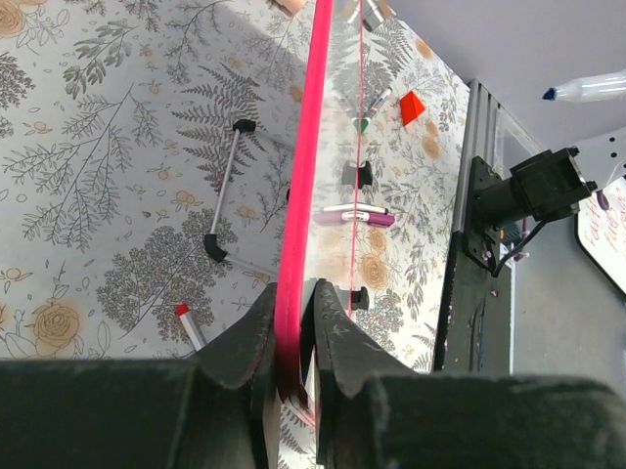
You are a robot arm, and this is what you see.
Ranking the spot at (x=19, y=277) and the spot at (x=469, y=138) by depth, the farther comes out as the spot at (x=469, y=138).
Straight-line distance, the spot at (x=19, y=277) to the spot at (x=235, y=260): 160 mm.
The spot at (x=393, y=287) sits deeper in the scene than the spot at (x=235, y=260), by 111 mm.
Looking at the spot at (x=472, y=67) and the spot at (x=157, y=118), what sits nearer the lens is the spot at (x=157, y=118).
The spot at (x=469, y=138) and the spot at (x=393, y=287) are 365 mm apart.
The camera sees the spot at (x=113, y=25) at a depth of 383 mm.
